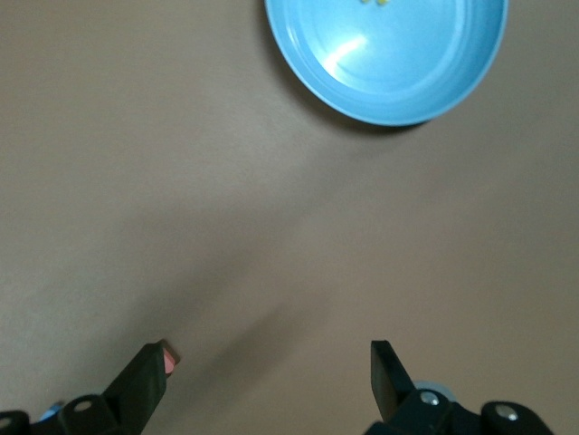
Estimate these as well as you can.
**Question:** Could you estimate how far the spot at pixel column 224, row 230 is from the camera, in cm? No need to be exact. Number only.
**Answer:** 29

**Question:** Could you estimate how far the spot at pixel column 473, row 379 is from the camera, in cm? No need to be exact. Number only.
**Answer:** 34

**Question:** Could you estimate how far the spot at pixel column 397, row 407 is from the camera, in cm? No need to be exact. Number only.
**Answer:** 11

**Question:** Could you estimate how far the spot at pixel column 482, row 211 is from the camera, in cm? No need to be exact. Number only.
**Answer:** 33

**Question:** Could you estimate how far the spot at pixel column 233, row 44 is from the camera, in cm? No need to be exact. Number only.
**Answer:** 28

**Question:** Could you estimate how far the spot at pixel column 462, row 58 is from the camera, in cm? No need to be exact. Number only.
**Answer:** 30

